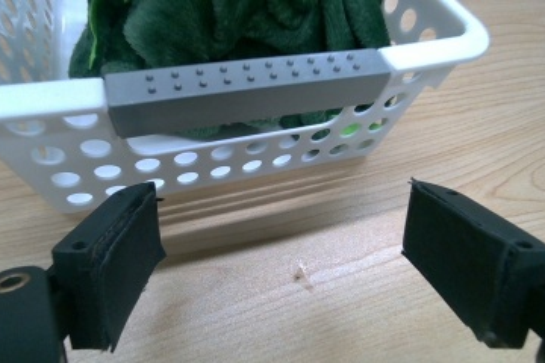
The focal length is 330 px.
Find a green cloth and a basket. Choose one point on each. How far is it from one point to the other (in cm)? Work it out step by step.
Green cloth: pixel (144, 34), depth ~ 13.0 cm
Basket: pixel (88, 147), depth ~ 10.8 cm
Offset in the image plane ~ 4.9 cm
Depth offset = 13.0 - 10.8 = 2.2 cm
Total distance = sqrt(offset in the image plane**2 + depth offset**2) = sqrt(4.9**2 + 2.2**2) = 5.4 cm
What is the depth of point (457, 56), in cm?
10.4
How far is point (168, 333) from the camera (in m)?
0.121
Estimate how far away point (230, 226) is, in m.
0.147
